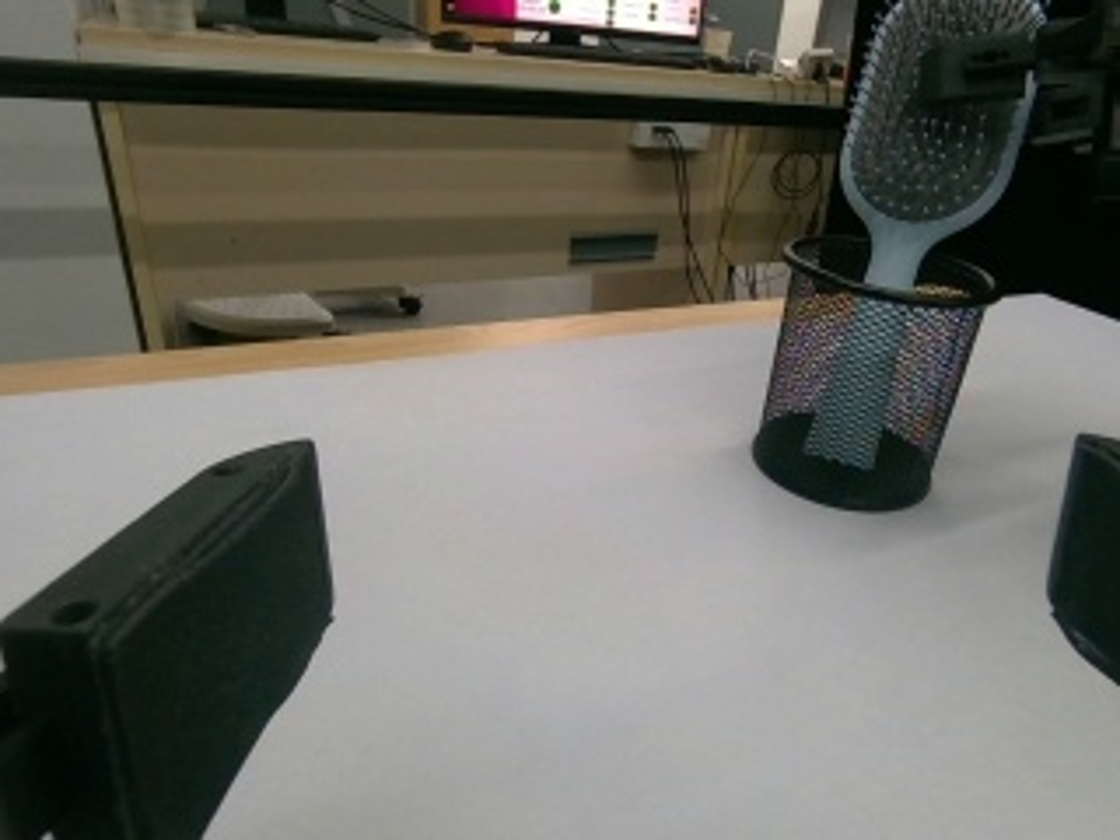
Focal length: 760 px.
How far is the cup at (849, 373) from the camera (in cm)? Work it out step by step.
True span ≈ 7.5 cm
Edge pixels: (776, 360), (958, 393)
Span in the image = √((958 − 776)² + (393 − 360)²) = 185 px
Depth = focal length × true span / span in the image = 760 × 7.5 / 185 = 30.8 cm
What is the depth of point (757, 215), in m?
1.75
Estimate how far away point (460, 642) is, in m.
0.24
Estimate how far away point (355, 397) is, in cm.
37.9
